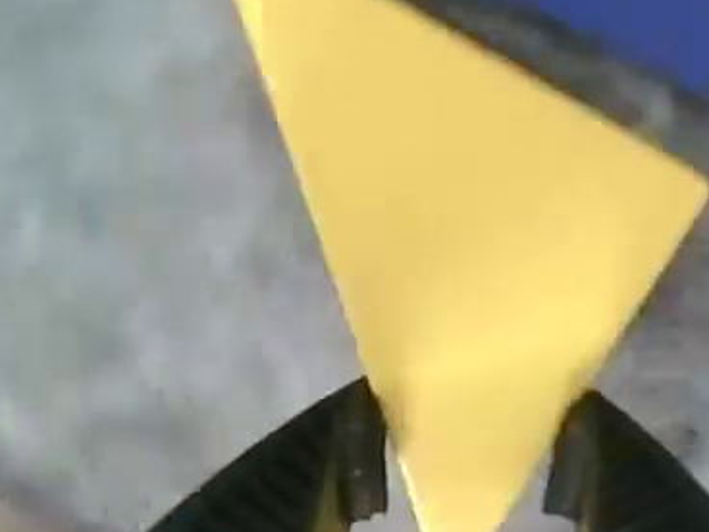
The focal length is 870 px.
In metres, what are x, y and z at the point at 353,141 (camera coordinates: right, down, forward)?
(0.000, -0.015, 0.108)

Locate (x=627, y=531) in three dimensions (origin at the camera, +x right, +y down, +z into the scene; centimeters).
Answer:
(3.0, 2.9, 9.5)

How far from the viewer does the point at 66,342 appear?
5.59 inches

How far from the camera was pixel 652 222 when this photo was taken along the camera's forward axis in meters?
0.108

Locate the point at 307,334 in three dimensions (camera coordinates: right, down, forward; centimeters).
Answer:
(-0.7, 1.1, 13.6)

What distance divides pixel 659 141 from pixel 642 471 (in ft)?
0.141

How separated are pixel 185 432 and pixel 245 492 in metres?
0.048

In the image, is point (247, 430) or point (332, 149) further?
point (247, 430)

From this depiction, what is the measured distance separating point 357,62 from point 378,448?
5.0 cm

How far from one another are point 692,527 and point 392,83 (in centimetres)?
6.2

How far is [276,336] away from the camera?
13.7 centimetres

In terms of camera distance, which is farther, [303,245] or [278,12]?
[303,245]

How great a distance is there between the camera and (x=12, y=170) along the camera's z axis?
0.422 ft

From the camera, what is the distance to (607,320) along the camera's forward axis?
4.42 inches

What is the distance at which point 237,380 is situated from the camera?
0.466ft

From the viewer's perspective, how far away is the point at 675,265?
0.122 metres

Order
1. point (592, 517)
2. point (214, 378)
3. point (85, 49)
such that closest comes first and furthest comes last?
point (592, 517), point (85, 49), point (214, 378)

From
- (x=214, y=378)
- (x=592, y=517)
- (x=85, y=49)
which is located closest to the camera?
(x=592, y=517)

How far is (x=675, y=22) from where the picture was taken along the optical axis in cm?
10.5

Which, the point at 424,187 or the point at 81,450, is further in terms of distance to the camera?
the point at 81,450

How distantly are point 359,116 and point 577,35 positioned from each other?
1.17 inches

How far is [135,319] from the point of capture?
5.45 inches
